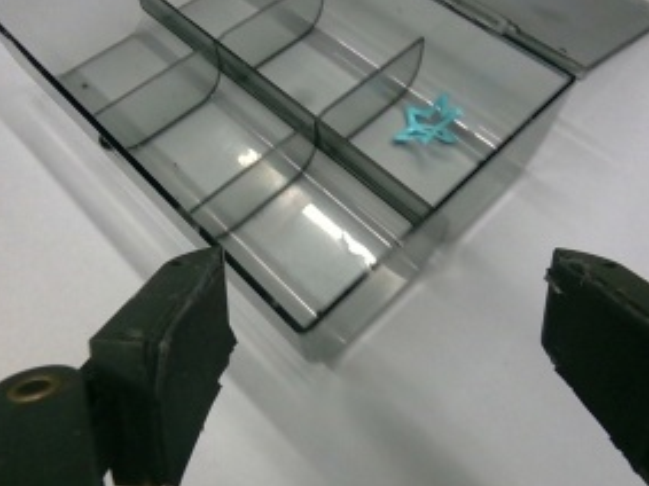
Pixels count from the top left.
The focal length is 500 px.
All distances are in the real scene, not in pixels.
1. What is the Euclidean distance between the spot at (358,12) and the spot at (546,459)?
~20.8 cm
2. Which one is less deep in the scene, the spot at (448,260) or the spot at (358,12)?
The spot at (448,260)
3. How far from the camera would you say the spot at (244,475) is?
~14.8 cm
